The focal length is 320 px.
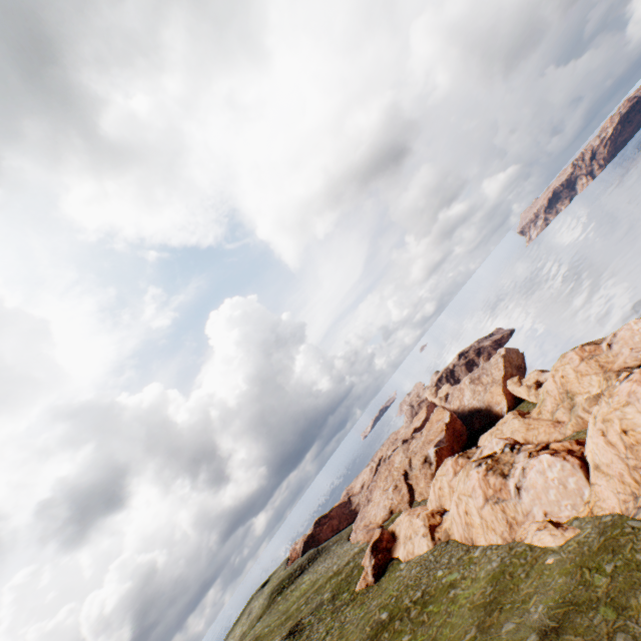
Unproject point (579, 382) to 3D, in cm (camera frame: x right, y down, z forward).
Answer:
(3769, 897, 4666)

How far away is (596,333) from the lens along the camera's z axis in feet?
223

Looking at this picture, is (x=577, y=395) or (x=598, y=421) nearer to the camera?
(x=598, y=421)

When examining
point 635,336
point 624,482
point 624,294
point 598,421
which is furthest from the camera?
point 624,294

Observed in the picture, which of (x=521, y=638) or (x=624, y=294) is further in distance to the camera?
(x=624, y=294)

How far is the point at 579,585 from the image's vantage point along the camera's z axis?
19000 mm

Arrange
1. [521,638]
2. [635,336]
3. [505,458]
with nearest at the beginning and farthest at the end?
[521,638]
[505,458]
[635,336]

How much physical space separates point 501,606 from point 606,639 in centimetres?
873

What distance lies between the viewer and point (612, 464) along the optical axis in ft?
80.1

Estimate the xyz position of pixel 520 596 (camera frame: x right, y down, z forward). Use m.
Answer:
(13.69, 18.90, 21.95)

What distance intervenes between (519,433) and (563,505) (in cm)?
2468

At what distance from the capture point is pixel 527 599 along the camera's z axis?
69.3 ft

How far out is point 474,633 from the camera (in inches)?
843

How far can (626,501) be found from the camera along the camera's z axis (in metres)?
22.8

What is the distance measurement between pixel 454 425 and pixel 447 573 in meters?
47.7

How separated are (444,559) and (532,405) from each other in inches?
1737

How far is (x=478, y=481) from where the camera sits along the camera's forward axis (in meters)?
34.7

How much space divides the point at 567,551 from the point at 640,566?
644cm

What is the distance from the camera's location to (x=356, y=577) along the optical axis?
1998 inches

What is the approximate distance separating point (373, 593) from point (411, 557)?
6715mm

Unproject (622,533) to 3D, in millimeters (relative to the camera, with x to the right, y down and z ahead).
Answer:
(19550, 13779, 20750)

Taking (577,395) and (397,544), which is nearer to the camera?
(577,395)

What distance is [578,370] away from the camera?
4756 centimetres
